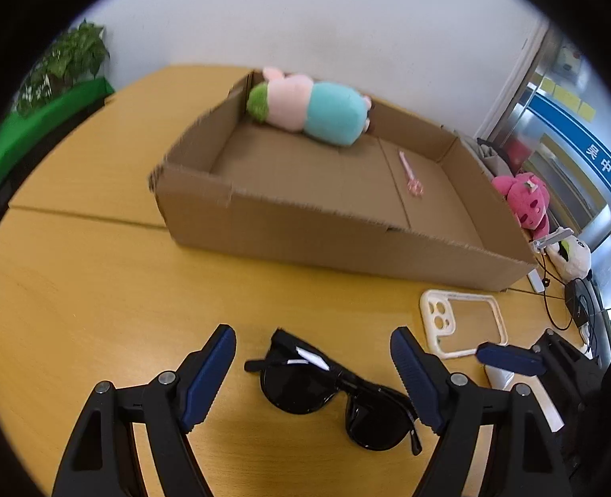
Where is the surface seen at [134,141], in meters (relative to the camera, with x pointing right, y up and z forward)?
(-0.269, 0.172, 0.289)

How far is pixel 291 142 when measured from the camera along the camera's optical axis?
35.3 centimetres

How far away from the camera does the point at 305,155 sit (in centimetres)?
33.8

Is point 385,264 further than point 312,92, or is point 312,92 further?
point 312,92

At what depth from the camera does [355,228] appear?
16.9 cm

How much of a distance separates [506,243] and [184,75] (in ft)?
2.959

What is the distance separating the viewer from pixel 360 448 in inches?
5.45

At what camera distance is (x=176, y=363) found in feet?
0.489

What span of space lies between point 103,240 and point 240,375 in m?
0.192

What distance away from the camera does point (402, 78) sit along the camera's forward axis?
0.713 metres

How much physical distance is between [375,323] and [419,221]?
0.177 m

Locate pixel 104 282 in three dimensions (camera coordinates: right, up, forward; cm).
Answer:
(-18.3, -2.8, 16.5)

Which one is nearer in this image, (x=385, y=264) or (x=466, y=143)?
(x=385, y=264)

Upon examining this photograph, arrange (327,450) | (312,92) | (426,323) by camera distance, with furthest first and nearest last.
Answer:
(312,92) → (426,323) → (327,450)

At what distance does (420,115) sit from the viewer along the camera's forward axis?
825 millimetres

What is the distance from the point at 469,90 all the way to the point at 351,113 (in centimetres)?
84.6

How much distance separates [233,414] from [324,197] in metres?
0.244

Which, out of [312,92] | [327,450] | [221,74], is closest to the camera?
[327,450]

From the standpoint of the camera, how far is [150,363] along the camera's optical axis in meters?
0.142

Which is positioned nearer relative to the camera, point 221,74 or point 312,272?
point 312,272

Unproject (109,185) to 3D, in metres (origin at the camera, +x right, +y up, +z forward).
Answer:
(-0.247, 0.083, 0.227)

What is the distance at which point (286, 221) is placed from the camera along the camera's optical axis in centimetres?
16.7

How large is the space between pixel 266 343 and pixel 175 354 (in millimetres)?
72
